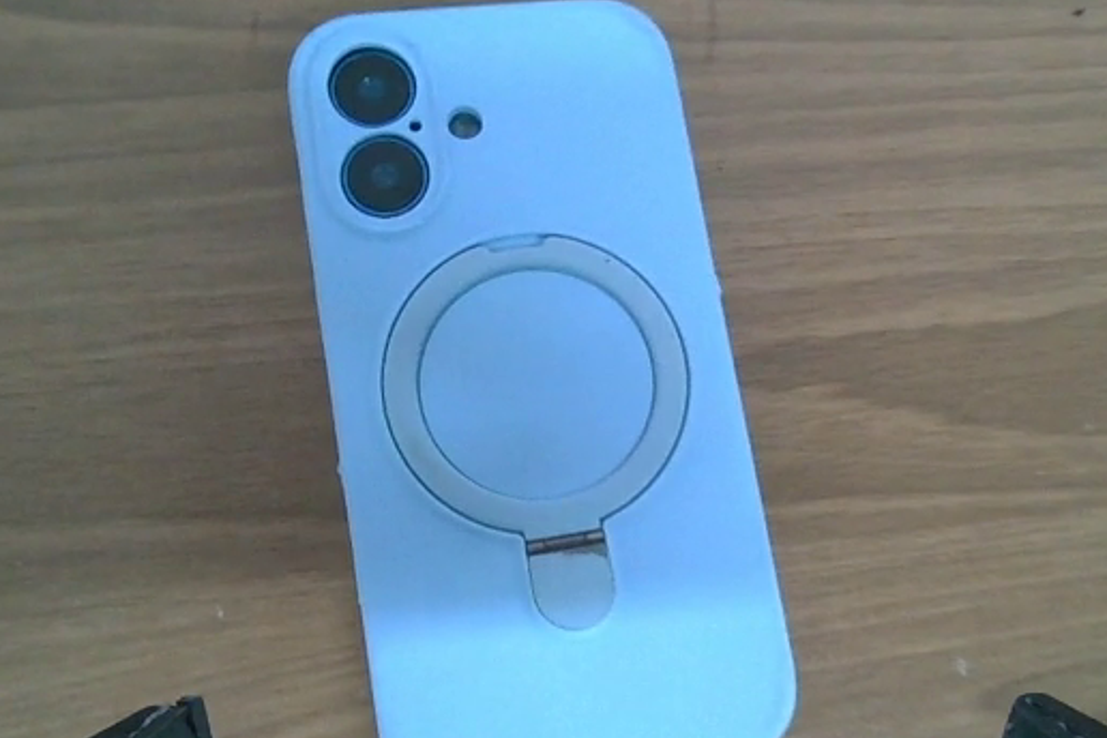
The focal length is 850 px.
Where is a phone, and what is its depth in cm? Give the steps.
Position in the image: (576, 621)
Opposite edges: (335, 429), (732, 368)
Span in the image = sqrt((732 - 335)^2 + (429 - 368)^2) = 402 px
Real span ≈ 7.4 cm
Depth = focal length * real span / span in the image = 850 * 7.4 / 402 = 15.6 cm
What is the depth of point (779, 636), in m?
0.15
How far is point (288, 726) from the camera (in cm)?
15.5
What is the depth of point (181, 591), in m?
0.16
